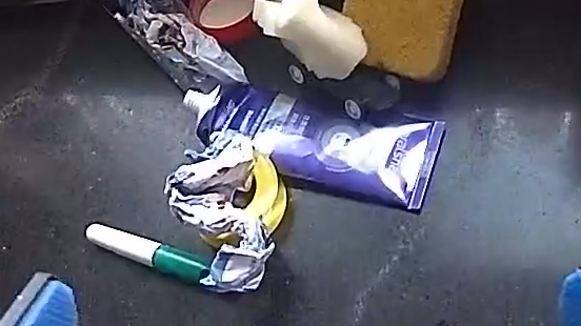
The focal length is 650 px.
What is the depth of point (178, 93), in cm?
41.8
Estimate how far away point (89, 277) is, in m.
0.35
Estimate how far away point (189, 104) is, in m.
0.38
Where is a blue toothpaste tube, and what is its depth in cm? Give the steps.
Location: (315, 143)
Opposite edges: (197, 124), (432, 167)
Size in the image = √((432 - 197)² + (167 - 124)²) = 239 px
Real size ≈ 13.6 cm
Distance from the camera = focal length · real size / size in the image = 650 · 13.6 / 239 = 37.0 cm
